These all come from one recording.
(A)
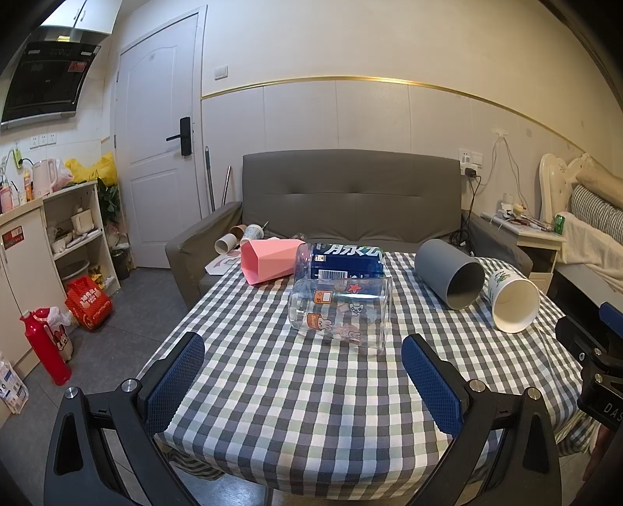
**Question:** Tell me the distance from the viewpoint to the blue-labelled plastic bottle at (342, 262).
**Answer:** 28.7 cm

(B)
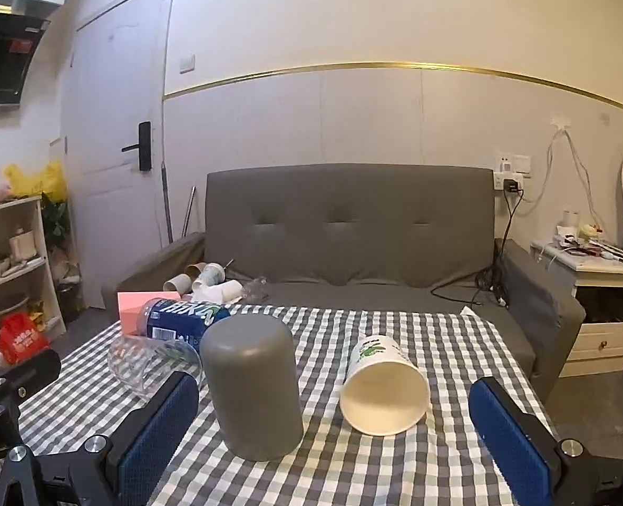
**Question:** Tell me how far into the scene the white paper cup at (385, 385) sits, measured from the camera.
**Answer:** 24.4 cm

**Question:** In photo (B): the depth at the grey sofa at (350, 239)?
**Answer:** 120.8 cm

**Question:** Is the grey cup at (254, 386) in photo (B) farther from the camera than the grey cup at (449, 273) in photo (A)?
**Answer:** no

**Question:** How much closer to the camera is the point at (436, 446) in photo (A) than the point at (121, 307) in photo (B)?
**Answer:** 27.6 cm

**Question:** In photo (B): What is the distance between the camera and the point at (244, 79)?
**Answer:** 129.1 cm

